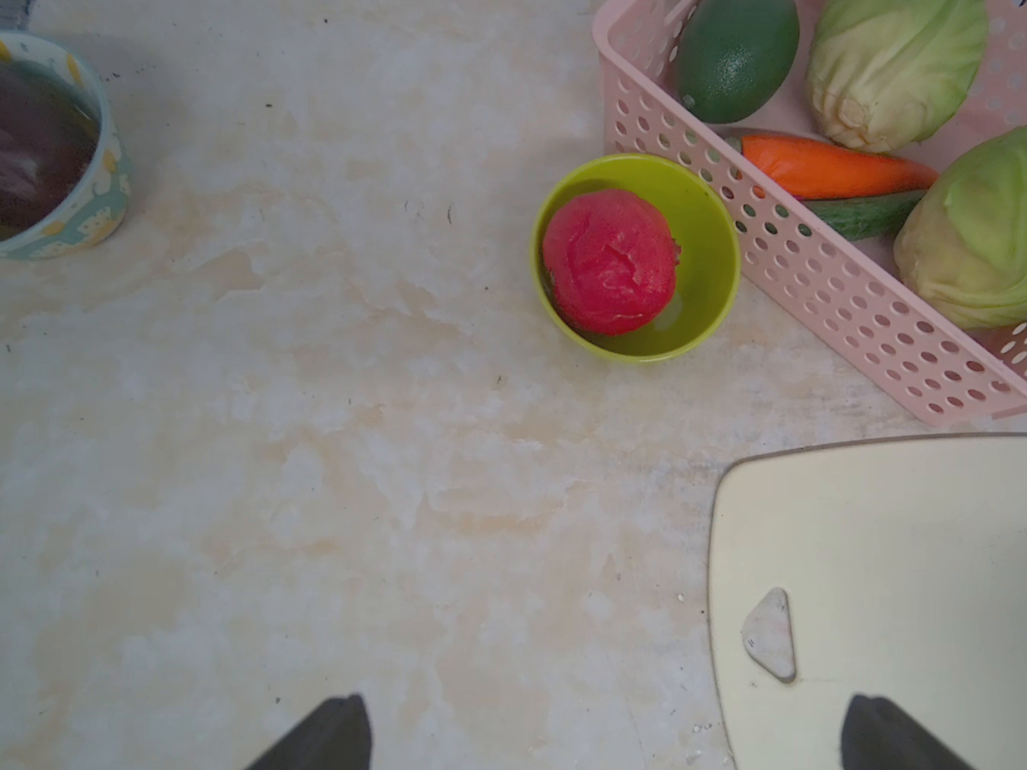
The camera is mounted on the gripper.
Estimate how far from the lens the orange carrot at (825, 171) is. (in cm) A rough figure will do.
30
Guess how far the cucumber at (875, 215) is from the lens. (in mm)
308
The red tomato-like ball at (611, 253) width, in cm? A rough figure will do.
6
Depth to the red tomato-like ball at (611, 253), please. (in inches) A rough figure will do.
10
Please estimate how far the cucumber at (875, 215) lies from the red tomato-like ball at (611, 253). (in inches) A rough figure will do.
7
